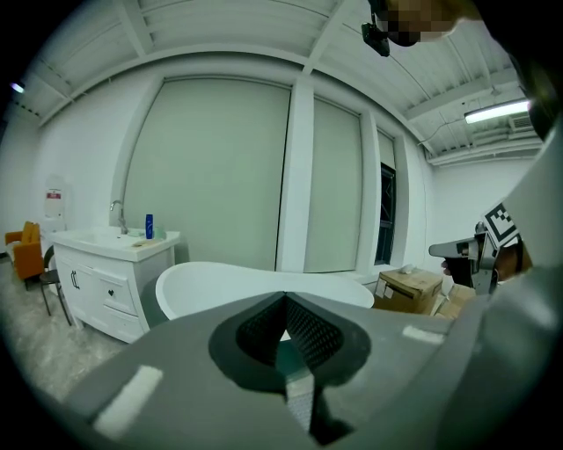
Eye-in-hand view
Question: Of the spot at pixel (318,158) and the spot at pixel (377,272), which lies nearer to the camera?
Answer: The spot at pixel (318,158).

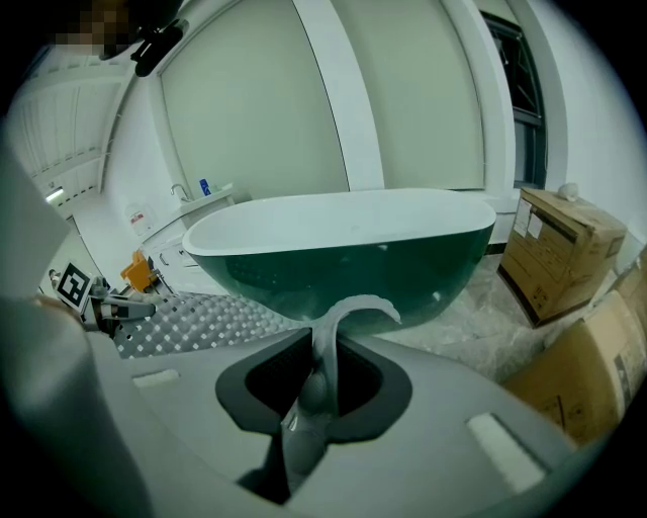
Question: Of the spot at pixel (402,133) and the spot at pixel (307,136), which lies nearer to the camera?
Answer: The spot at pixel (402,133).

